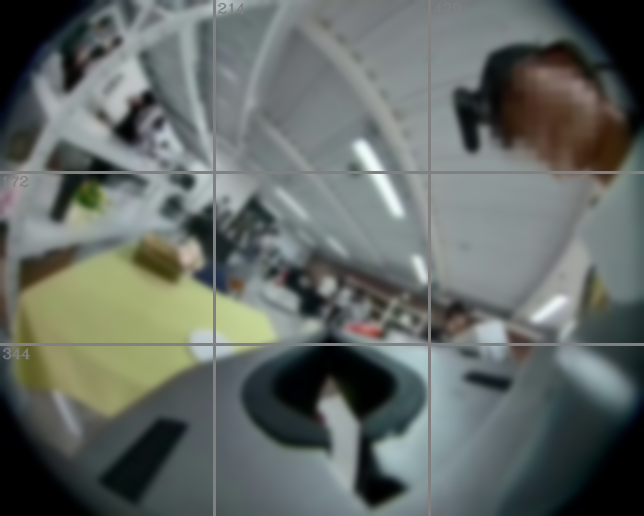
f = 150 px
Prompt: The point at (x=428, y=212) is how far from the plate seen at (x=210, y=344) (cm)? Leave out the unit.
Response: 259

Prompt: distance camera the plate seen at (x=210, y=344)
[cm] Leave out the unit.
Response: 36

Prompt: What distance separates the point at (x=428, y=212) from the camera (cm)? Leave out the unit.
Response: 193

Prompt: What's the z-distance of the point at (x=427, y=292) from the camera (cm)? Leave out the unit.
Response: 388

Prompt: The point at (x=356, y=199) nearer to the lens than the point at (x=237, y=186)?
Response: yes

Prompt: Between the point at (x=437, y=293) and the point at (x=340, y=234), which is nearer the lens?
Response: point at (x=437, y=293)

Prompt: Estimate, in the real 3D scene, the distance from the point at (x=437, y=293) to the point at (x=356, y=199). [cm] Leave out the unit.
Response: 335

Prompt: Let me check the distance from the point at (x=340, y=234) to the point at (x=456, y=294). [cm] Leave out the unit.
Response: 392

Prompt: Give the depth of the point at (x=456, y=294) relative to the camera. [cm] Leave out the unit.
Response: 343

